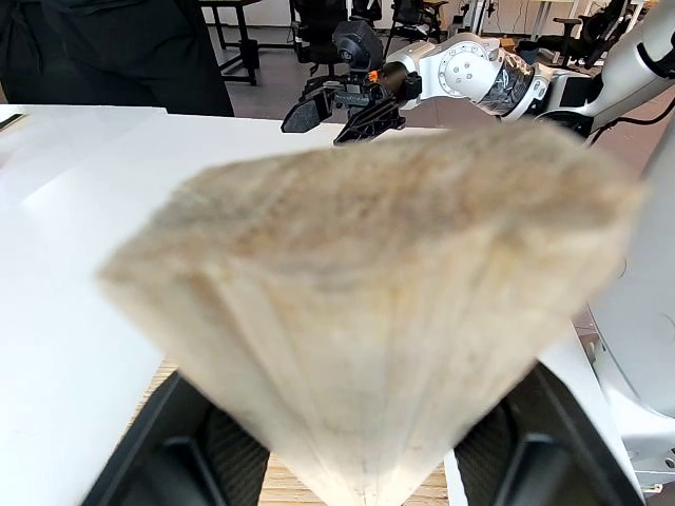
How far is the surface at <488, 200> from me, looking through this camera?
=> 6.2cm from the camera.
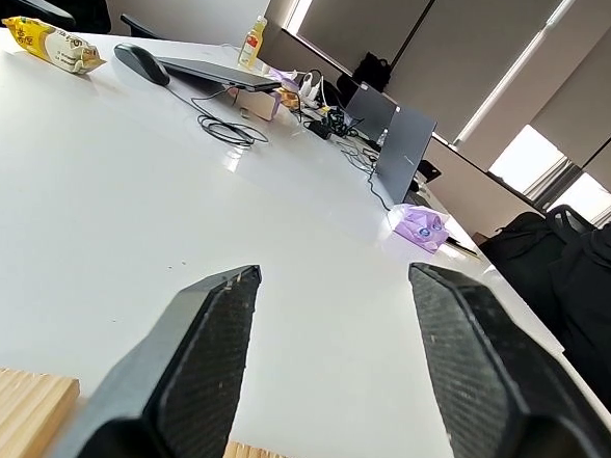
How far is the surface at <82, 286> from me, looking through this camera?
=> 21.7cm from the camera.
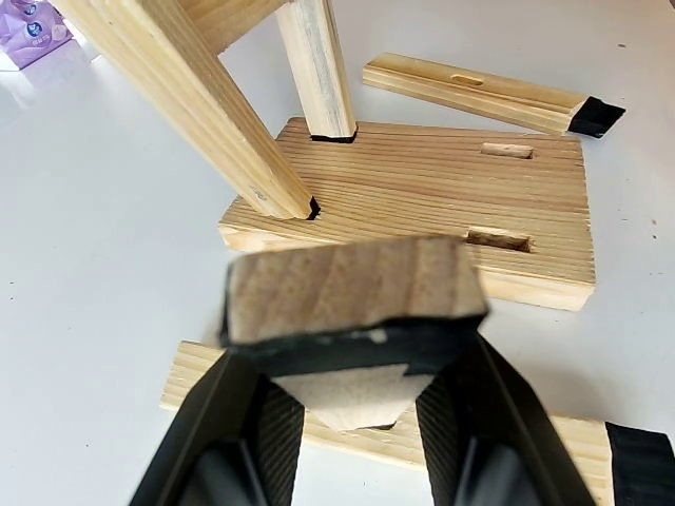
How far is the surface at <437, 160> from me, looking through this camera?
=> 23.6cm from the camera.
